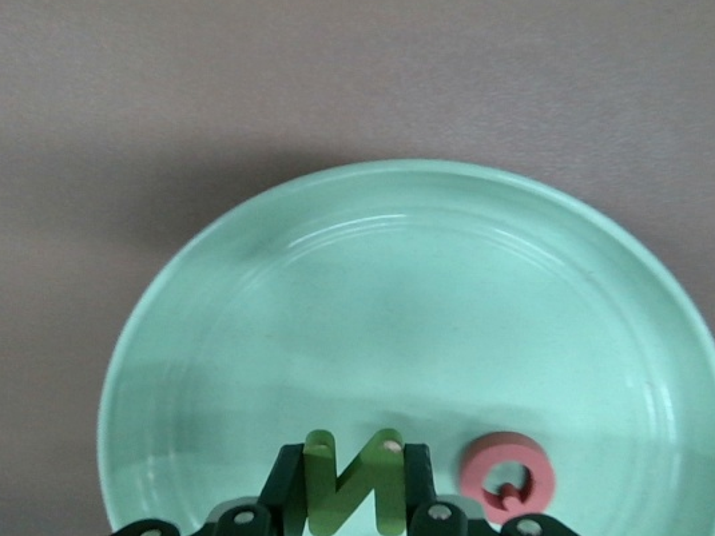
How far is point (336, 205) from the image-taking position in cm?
15.8

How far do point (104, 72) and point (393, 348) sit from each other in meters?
0.128

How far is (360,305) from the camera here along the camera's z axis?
17.2 cm

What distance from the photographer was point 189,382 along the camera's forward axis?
0.178 m

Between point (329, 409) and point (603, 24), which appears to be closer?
point (603, 24)

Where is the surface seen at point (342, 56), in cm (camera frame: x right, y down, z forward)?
(-0.4, -6.5, 16.1)

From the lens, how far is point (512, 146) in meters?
0.161

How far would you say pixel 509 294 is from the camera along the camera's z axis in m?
0.166

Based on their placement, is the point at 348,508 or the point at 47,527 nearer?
the point at 348,508

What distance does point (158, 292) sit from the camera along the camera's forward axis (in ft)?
0.509

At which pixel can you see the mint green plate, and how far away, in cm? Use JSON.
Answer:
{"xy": [599, 309], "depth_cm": 16.2}

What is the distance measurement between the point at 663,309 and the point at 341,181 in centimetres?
10.2

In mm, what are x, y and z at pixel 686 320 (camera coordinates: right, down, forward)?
(94, 15, 141)

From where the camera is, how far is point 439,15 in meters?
0.156

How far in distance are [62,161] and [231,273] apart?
0.226ft

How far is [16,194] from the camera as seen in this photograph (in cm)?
18.0

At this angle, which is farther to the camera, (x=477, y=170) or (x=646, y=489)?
(x=646, y=489)

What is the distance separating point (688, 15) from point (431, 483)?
153mm
